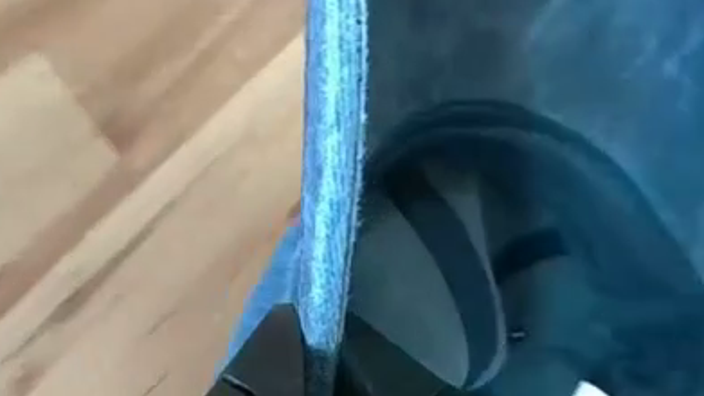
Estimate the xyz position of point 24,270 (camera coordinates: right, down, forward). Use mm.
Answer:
(-80, 18, 132)

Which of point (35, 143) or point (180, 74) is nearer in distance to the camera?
point (35, 143)

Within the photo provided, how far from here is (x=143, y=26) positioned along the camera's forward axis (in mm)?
162

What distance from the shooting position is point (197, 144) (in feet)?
0.572

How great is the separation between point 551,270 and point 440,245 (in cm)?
3.9

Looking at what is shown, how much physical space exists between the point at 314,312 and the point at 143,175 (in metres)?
0.093

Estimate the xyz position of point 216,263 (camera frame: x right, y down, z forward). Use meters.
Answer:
(-0.042, 0.020, 0.177)

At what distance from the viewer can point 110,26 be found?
15.4 cm

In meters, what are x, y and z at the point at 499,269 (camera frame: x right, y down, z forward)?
(0.043, 0.021, 0.177)

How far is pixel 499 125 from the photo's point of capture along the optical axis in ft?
0.568

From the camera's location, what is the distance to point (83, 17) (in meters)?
0.148

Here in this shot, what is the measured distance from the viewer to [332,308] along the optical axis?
87 mm

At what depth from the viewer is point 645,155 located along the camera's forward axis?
0.183 meters

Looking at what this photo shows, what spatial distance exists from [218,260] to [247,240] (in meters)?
0.013

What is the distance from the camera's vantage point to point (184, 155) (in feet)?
0.559

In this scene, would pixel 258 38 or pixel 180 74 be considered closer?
pixel 180 74

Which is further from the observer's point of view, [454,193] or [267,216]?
[267,216]

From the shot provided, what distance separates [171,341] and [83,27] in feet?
0.294

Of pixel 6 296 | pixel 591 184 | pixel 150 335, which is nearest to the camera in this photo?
pixel 6 296

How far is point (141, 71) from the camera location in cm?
16.1

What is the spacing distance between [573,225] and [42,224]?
15.0 cm

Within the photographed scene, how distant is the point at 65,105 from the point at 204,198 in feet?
0.161

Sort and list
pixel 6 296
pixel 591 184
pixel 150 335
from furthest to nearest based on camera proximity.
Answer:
pixel 591 184 → pixel 150 335 → pixel 6 296
